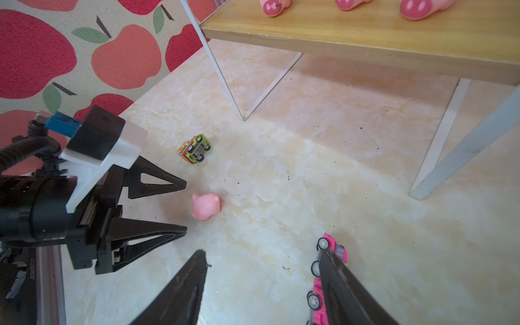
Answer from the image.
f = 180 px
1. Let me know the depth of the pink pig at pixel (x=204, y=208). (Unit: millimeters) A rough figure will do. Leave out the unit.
266
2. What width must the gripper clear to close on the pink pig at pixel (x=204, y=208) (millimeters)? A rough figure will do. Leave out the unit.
41
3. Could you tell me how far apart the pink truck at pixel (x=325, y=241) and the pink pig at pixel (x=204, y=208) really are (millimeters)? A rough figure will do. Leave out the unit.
169
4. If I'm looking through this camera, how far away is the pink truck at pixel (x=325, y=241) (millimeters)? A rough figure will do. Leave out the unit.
197
